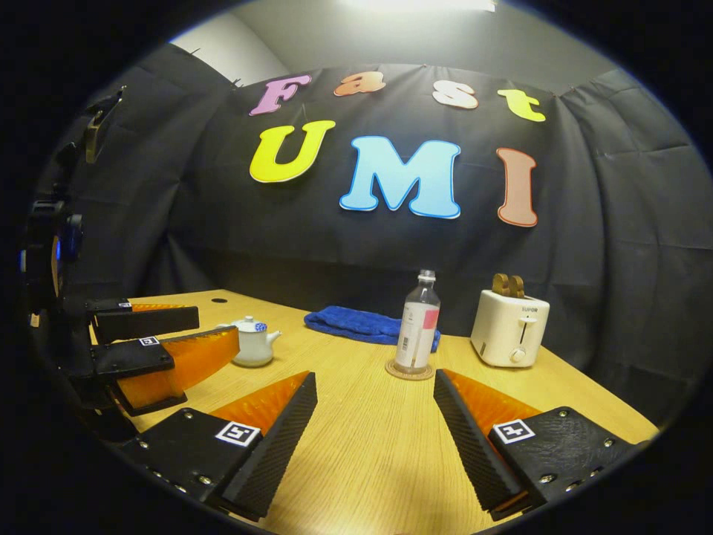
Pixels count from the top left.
Operator: What's the z-distance of the toaster @ (509, 328) from the camera?
a) 200 mm
b) 59 mm
c) 108 mm
d) 369 mm
Robot: d)
Operator: what depth is the coaster @ (409, 371) at
a) 356 mm
b) 189 mm
Robot: a)
Operator: Distance between the spot at pixel (529, 299) and the toaster @ (509, 328) please
a) 99 mm
b) 194 mm
c) 381 mm
d) 747 mm
Robot: a)
